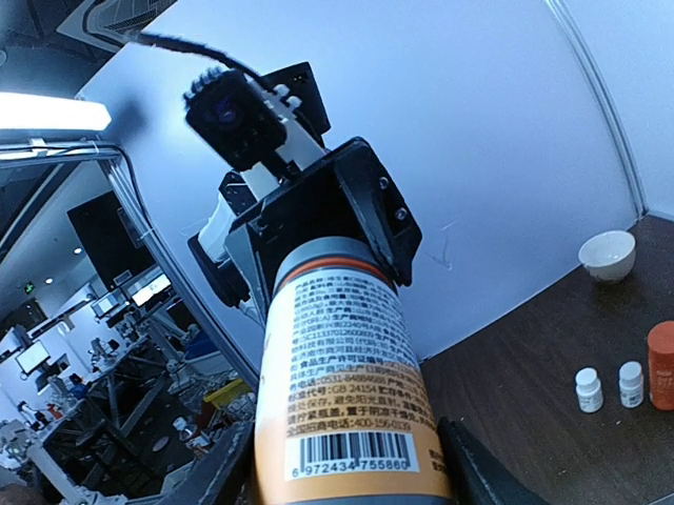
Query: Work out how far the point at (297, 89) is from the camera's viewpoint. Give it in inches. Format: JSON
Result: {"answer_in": 9.5}
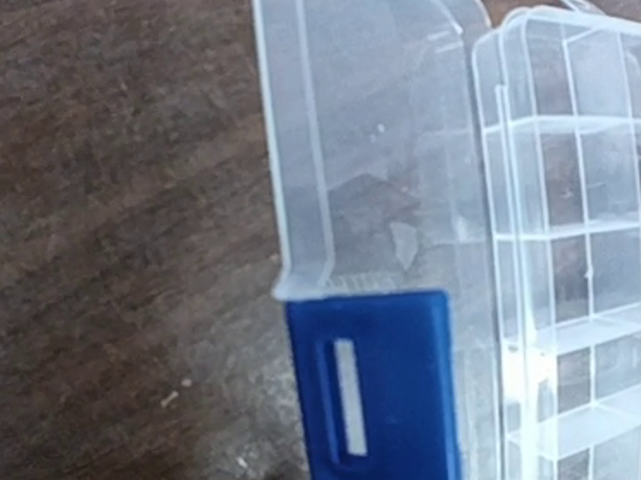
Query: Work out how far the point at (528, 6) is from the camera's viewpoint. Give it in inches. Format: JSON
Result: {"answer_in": 5.4}
